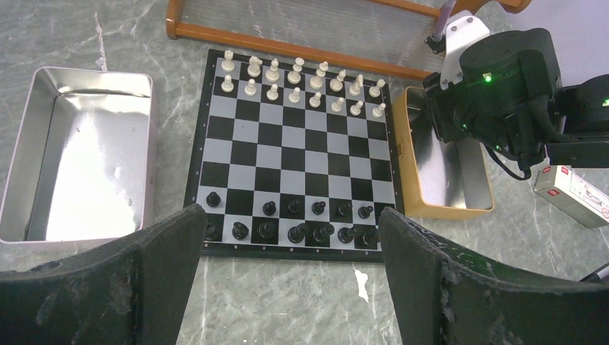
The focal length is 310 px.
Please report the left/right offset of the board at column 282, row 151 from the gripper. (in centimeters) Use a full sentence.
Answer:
The left/right gap between the gripper fingers and the board at column 282, row 151 measures 2.3 centimeters left.
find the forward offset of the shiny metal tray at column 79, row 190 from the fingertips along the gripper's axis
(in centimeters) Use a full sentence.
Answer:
The remaining forward travel before the fingers are even with the shiny metal tray at column 79, row 190 is 11.6 centimeters.
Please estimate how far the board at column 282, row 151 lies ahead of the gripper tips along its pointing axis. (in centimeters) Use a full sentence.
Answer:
In the pointing direction, the distance still to close between the jaws and the board at column 282, row 151 is 19.8 centimeters.
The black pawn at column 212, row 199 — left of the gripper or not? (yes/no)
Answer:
Yes.
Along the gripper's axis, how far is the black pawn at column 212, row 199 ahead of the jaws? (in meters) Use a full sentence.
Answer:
The remaining forward travel before the fingers are even with the black pawn at column 212, row 199 is 0.115 meters.
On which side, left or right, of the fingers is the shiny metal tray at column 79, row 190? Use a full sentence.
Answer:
Relative to the end effector, the shiny metal tray at column 79, row 190 falls on the left.
